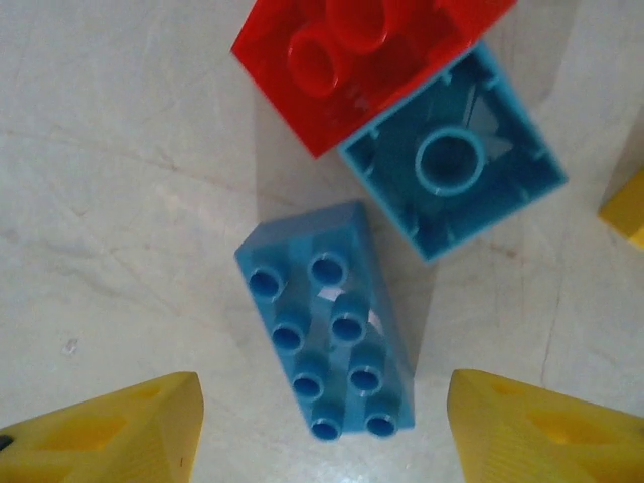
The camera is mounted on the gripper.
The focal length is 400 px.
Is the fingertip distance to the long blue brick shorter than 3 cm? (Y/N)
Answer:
Y
